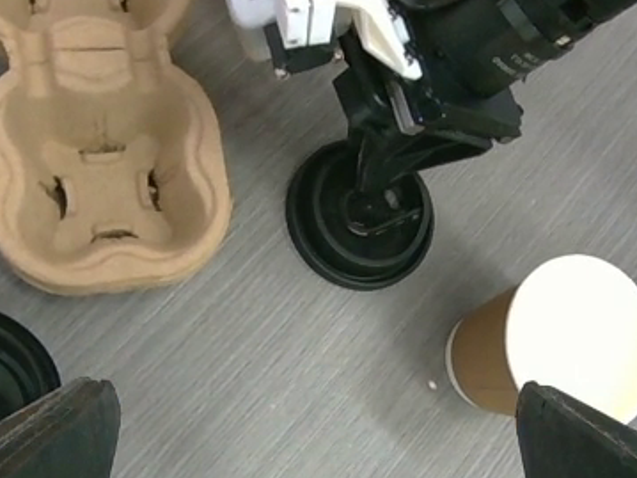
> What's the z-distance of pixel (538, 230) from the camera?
about 450 millimeters
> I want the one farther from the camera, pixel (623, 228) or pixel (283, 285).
pixel (623, 228)
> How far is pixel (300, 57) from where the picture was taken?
about 249 millimeters
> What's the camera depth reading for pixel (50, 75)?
about 323 millimeters
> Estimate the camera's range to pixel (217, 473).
about 354 millimeters
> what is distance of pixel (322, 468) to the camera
about 371 millimeters
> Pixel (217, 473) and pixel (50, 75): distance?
about 209 millimeters
